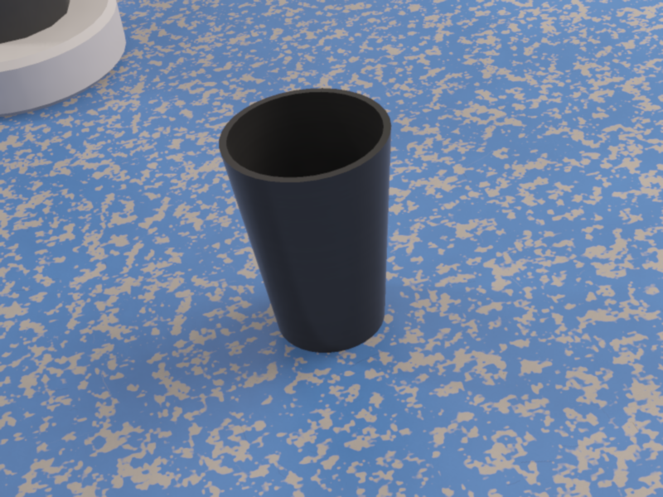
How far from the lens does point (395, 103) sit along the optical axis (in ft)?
2.108

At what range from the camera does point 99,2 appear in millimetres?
708

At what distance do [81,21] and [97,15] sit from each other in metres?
0.010

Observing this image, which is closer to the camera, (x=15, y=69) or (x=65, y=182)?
(x=65, y=182)

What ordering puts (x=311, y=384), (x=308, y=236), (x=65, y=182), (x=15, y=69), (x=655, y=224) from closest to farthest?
(x=308, y=236) → (x=311, y=384) → (x=655, y=224) → (x=65, y=182) → (x=15, y=69)

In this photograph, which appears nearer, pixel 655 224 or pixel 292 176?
pixel 292 176

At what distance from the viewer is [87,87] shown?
0.690m

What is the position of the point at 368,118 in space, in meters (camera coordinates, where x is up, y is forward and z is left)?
(0.053, 0.463, -0.015)

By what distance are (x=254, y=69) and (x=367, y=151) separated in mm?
237

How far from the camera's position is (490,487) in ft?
1.380

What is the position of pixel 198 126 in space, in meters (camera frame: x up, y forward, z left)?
(0.069, 0.646, 0.075)

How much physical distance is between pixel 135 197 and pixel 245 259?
8.6 cm

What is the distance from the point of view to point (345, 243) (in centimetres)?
44.6

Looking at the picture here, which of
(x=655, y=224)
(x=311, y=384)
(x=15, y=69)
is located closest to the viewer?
(x=311, y=384)

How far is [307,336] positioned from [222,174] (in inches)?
5.97

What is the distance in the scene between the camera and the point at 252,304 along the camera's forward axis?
1.698 ft

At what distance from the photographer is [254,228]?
45.0 cm

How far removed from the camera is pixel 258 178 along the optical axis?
0.425 meters

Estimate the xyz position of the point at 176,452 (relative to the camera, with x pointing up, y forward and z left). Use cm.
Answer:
(-8.0, 45.1, 6.1)

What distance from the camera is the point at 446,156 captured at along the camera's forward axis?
1.950 feet

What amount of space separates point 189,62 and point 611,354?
35.0cm

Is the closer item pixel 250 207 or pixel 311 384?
pixel 250 207

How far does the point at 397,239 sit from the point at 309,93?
0.334 ft
